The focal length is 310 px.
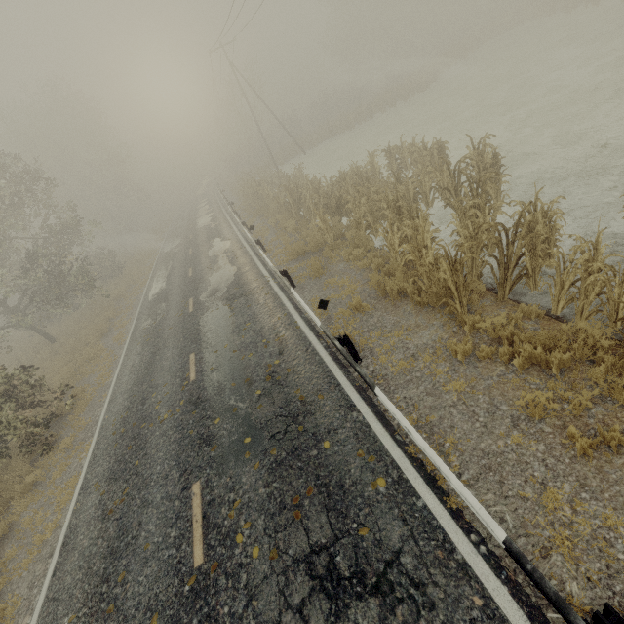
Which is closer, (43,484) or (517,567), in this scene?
(517,567)

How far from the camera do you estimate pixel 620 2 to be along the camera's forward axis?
22.7 meters

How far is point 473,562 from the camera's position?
12.1ft

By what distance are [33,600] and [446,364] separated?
9555mm

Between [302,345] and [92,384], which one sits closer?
[302,345]

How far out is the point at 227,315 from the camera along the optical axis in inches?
461

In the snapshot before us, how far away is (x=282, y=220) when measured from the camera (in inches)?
675

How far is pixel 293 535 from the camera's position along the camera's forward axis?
473 cm

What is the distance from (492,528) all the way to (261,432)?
175 inches

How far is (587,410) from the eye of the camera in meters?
4.45

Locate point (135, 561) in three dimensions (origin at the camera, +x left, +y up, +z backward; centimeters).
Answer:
(319, -450, -563)

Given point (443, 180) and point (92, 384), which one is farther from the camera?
point (92, 384)

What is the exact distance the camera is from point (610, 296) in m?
5.13

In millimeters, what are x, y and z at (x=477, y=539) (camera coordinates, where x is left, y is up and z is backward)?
(-2052, -2826, -3873)

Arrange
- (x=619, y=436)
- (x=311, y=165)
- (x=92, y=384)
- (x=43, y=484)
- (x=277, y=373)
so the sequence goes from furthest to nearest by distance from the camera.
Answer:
(x=311, y=165), (x=92, y=384), (x=43, y=484), (x=277, y=373), (x=619, y=436)

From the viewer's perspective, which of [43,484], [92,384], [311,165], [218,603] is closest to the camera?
[218,603]

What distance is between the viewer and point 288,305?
409 inches

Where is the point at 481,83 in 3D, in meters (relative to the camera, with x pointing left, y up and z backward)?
(-13.12, 17.74, -24.20)

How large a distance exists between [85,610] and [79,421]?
7394 millimetres

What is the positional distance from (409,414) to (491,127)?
17.3 metres

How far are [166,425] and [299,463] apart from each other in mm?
4494

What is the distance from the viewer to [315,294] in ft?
34.2
